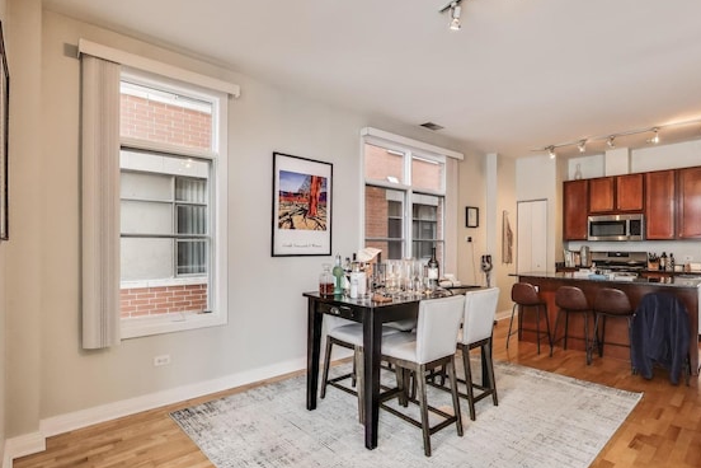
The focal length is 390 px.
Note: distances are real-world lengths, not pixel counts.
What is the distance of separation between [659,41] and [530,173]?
3950 millimetres

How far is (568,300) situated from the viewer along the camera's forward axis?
4130 millimetres

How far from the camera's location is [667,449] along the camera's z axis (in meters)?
2.28

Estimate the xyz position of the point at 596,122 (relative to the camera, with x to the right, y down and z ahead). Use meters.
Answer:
(2.95, -1.33, 4.61)

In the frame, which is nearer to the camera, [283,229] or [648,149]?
[283,229]

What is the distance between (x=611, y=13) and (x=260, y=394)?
3.70 metres

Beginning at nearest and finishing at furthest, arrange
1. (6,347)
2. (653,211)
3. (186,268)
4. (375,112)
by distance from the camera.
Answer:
(6,347) → (186,268) → (375,112) → (653,211)

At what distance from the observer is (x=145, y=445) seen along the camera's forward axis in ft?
8.21

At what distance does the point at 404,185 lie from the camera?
5.01 meters

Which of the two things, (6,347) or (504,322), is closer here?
(6,347)

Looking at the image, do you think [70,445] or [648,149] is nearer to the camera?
[70,445]

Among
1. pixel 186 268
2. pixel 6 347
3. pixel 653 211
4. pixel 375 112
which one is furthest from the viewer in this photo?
pixel 653 211

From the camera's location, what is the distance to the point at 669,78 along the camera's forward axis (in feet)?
10.9

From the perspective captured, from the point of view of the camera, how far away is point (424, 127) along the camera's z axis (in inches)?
200

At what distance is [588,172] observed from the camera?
6399mm

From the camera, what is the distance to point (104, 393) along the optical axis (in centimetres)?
287

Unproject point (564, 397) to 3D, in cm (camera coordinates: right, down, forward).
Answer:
(175, 133, 310)

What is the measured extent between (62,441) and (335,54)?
326cm

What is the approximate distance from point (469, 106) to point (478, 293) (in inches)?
91.8

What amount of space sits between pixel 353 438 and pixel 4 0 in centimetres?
328

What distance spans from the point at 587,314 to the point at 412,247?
2181 mm

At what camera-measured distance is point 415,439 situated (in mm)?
2479

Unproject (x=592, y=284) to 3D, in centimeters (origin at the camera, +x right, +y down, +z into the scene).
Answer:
(275, 57, 432)
